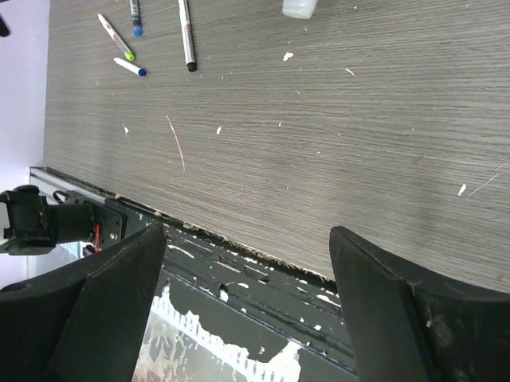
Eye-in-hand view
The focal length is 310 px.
Which sideways direction, as seen in the image, moves the gripper toward the white-barrelled pen at pixel (x=140, y=72)?

left

Determine whether the white pen at pixel (x=190, y=59) must be displaced right or left in the image frame to align with the gripper.

right

